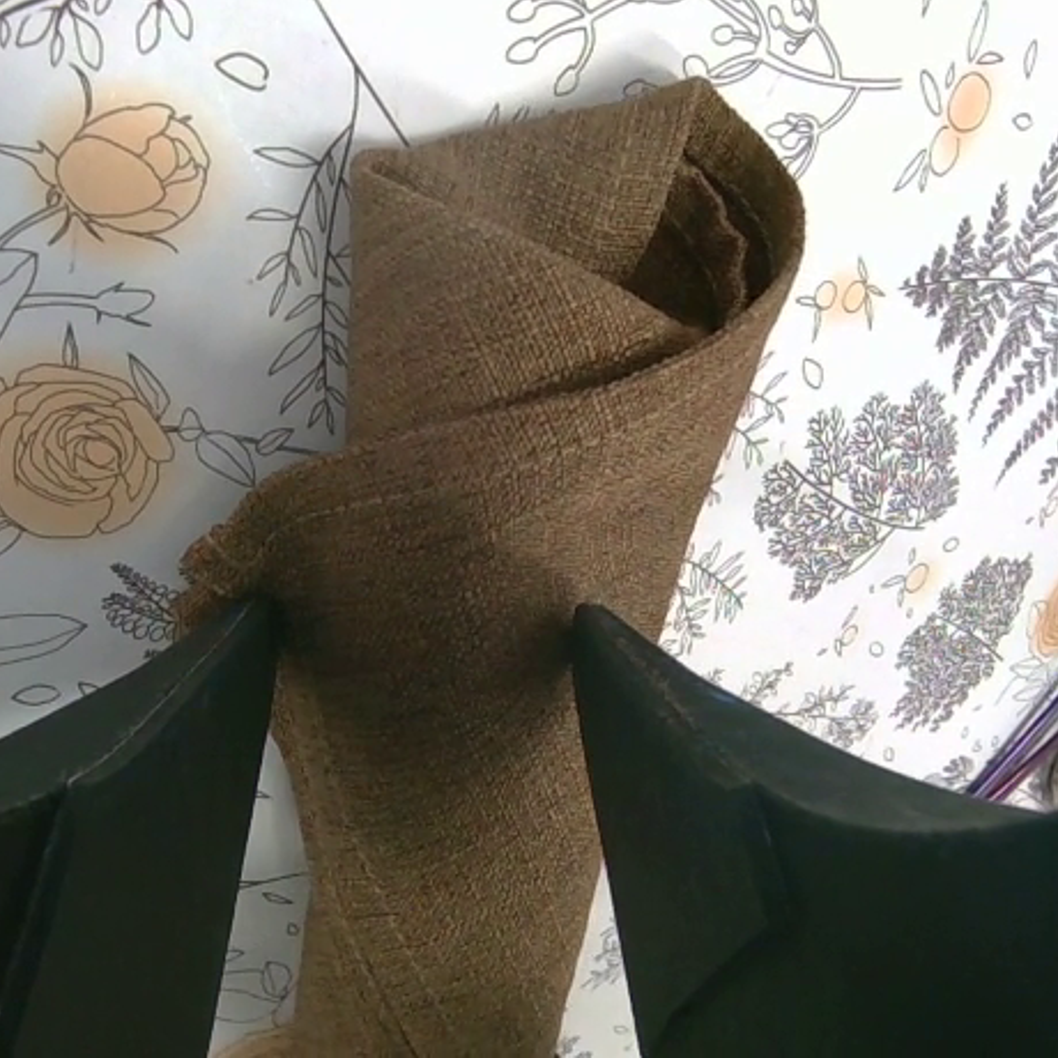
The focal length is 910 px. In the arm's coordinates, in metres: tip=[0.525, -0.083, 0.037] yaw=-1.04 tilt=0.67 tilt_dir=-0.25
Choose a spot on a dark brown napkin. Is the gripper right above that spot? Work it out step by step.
Dark brown napkin: at (571, 277)
Spot straight below the gripper: (419, 623)
Gap right in the picture: about 0.017 m
Gap up in the picture: about 0.057 m
Picture right, in the arm's axes = (cos(yaw), sin(yaw)) = (cos(-1.04), sin(-1.04)) = (0.506, -0.862)
Picture up, in the arm's axes = (-sin(yaw), cos(yaw)) = (0.862, 0.506)
Move = gap right * picture right + gap up * picture up = 0.017 * (0.506, -0.862) + 0.057 * (0.862, 0.506) = (0.058, 0.014) m
New position = tip + move = (0.525, -0.083) + (0.058, 0.014) = (0.583, -0.069) m
Length of the move = sqrt(0.058^2 + 0.014^2) = 0.060 m
Lined up (within 0.02 m)? 0.060 >= 0.02, so no
